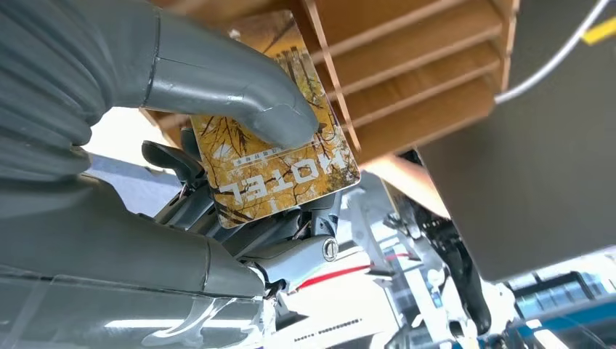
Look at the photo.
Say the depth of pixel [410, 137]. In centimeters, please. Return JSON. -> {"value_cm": 21.7}
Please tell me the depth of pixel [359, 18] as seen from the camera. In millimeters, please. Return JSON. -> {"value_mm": 171}
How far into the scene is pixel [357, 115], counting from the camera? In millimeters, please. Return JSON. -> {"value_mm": 203}
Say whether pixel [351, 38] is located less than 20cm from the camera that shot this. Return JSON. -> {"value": true}
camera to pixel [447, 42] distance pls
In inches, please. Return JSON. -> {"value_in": 7.1}
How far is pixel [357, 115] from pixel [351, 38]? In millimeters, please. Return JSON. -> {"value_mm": 51}
